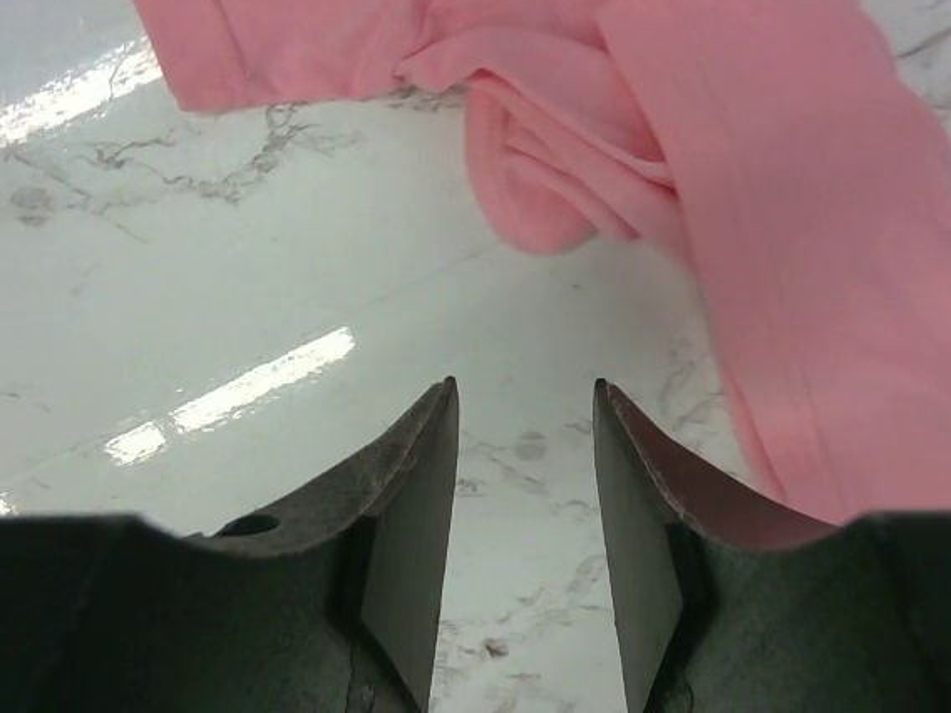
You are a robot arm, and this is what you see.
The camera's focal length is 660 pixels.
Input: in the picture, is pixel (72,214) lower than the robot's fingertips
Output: no
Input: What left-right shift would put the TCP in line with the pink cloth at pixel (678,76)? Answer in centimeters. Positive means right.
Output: +4.8
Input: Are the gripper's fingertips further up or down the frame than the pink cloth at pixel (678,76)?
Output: down
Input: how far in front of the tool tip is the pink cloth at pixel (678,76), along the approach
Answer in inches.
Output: 4.1
